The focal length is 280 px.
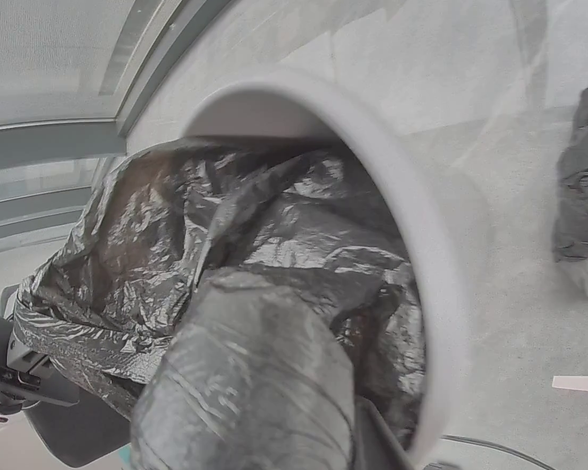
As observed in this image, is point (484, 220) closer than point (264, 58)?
Yes

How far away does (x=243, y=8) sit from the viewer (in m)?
0.47

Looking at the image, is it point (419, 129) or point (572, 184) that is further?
point (419, 129)

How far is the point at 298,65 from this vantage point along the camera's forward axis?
0.39 meters

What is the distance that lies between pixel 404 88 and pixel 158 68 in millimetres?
740

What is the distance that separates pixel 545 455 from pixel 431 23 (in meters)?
0.56

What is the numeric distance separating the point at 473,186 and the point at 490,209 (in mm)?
31

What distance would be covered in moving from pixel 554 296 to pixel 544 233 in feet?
0.22

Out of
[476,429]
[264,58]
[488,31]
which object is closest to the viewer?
[488,31]

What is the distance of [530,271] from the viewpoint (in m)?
0.21

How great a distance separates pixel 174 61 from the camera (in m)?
0.69

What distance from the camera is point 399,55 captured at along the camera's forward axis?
0.28m

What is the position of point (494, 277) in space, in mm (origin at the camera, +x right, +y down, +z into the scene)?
(212, 44, 243)

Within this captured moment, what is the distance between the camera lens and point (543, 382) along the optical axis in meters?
0.20

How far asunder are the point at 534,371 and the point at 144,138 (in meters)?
1.23

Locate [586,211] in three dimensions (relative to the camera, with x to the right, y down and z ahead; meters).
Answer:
(0.203, -0.021, 0.127)

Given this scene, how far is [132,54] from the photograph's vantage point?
0.71m

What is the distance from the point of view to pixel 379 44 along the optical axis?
0.29 metres

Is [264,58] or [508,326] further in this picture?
[264,58]

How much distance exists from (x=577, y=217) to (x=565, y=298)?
11.1 centimetres

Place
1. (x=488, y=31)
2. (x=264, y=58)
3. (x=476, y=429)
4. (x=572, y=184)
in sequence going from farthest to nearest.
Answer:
(x=264, y=58) → (x=476, y=429) → (x=488, y=31) → (x=572, y=184)

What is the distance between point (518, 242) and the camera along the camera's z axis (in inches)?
8.67

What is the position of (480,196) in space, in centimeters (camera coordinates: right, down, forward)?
(19.1, -4.4, 24.4)
